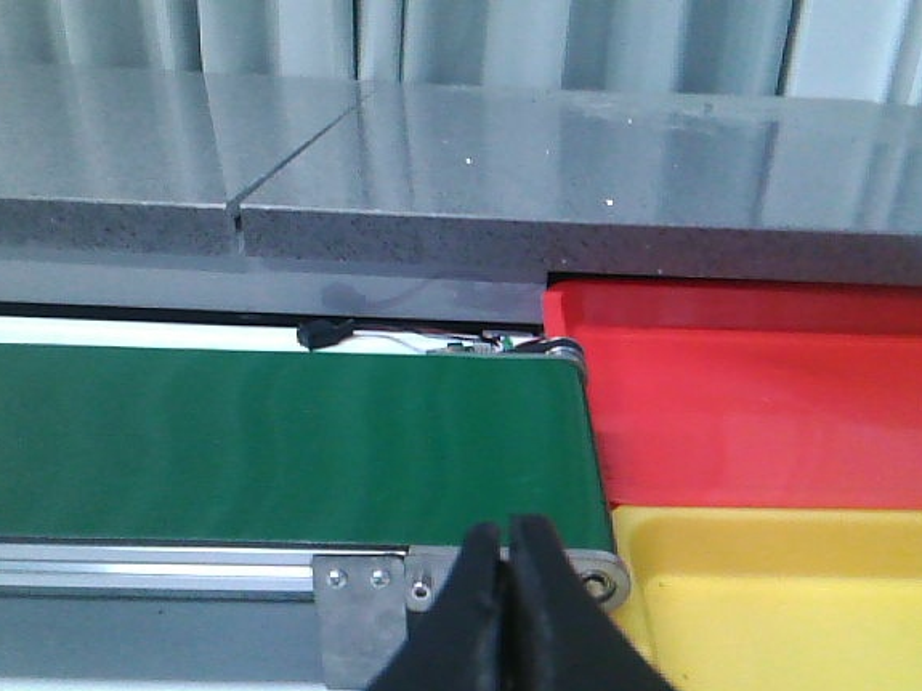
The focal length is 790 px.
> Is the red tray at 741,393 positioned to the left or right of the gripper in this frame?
right
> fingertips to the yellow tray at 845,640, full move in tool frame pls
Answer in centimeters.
right: 14.2 centimeters, down: 15.6 centimeters and forward: 17.8 centimeters
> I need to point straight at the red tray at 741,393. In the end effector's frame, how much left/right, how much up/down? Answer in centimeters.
right: 15.1 centimeters and down: 12.6 centimeters
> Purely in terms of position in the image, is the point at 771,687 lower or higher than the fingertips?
lower
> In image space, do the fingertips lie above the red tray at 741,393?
nope
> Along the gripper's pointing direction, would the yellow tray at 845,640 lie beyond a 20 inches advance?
nope
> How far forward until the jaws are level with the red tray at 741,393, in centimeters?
37.8 centimeters
